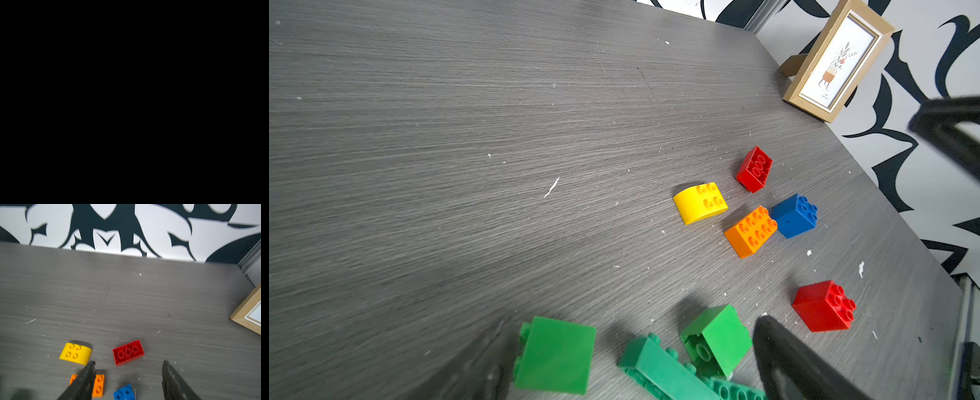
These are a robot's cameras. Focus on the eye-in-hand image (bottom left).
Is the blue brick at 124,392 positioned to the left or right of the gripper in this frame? left
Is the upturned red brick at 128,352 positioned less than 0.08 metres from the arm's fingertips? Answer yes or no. no
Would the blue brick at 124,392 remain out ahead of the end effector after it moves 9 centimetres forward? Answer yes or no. no
